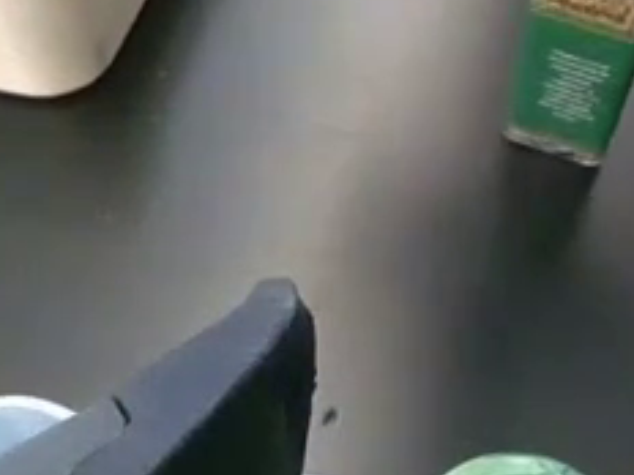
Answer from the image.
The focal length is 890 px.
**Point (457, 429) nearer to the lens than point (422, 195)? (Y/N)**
Y.

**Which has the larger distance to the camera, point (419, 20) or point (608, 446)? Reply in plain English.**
The more distant is point (419, 20).

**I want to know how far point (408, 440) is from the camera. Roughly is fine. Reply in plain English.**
11 inches from the camera.

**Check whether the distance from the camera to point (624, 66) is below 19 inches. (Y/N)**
Y.

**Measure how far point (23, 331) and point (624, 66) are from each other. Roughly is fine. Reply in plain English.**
Straight line: 9 inches.

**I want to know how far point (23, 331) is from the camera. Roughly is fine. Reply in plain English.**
Estimated at 12 inches.

